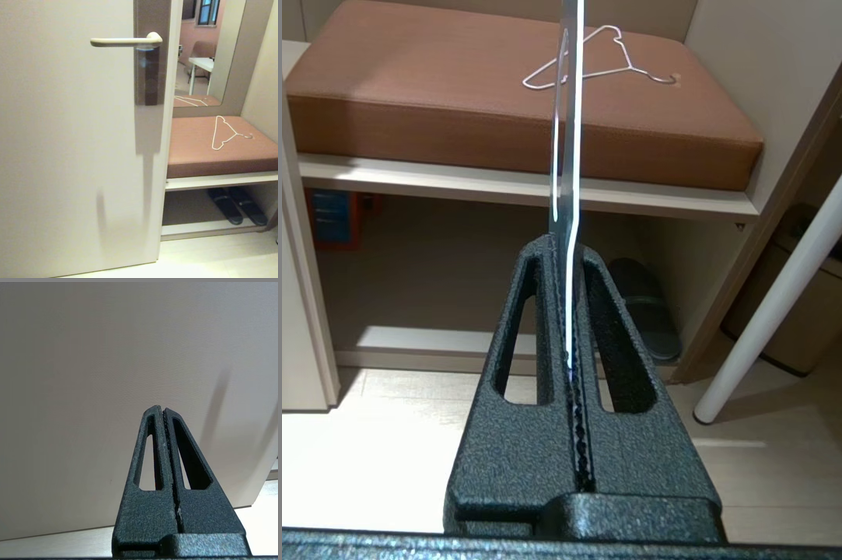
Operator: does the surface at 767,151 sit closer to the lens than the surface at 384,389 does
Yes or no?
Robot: yes
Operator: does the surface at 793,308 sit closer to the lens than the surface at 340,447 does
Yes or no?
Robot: no
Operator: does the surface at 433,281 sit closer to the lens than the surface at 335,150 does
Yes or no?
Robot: no
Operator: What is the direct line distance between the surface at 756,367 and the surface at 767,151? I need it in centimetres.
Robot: 54.6
